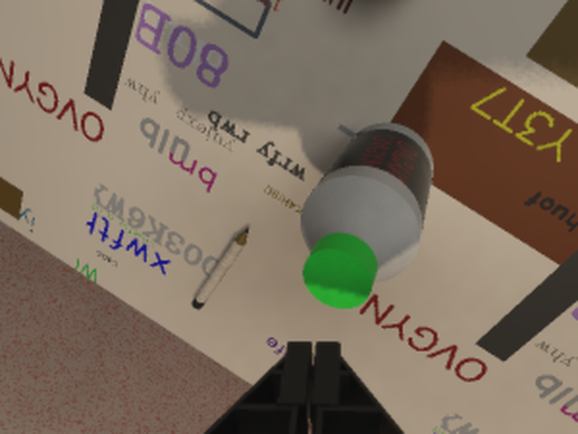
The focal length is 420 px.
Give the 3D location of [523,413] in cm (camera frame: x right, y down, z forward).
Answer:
(19.0, 15.7, 34.0)

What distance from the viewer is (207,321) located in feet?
1.399

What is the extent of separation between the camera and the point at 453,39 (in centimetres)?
22.9

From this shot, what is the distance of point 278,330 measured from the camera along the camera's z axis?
39.8cm

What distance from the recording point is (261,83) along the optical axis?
28.9cm

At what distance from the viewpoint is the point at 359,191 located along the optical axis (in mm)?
192

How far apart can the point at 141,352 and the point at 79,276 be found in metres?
0.162

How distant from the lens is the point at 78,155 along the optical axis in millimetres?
385

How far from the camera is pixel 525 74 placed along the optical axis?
0.224 meters

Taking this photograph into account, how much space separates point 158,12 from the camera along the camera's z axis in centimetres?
29.2

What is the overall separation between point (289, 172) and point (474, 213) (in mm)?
134

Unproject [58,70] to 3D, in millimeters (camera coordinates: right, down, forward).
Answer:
(-180, -118, 348)

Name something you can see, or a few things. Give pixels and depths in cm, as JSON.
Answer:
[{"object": "bottle", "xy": [367, 215], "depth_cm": 18.7}, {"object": "pen", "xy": [220, 269], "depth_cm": 37.2}]
